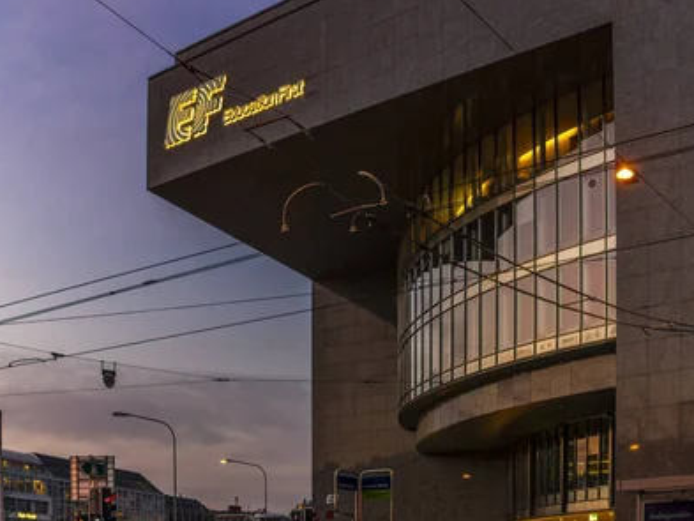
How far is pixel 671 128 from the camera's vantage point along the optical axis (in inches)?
1245

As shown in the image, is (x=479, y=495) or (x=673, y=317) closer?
(x=673, y=317)

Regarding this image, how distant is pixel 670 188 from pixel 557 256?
5.22 meters

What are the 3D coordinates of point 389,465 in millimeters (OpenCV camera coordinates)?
(2156, 10411, 57648)

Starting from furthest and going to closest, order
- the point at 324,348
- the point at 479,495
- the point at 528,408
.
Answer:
the point at 324,348, the point at 479,495, the point at 528,408

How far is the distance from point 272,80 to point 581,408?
16.3 metres

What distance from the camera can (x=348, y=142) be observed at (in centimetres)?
4144

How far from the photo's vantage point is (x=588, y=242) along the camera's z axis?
3470cm

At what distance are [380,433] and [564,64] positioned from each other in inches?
1095

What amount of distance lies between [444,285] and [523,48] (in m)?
11.4

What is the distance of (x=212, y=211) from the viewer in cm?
4944

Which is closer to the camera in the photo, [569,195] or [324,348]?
[569,195]

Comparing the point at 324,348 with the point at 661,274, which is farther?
the point at 324,348

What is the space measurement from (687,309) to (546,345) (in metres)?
6.25

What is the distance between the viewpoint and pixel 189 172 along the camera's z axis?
148 ft

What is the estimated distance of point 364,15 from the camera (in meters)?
39.7

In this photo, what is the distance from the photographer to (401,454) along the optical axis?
186 feet

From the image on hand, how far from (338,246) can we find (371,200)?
838cm

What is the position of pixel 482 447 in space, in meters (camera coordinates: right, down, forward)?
(6.00, 8.26, 50.08)

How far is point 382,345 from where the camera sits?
59244 millimetres

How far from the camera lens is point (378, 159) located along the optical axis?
142 ft

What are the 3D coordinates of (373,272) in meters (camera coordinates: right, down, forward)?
(1.40, 0.66, 60.27)

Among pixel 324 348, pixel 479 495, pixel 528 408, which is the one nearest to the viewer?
pixel 528 408
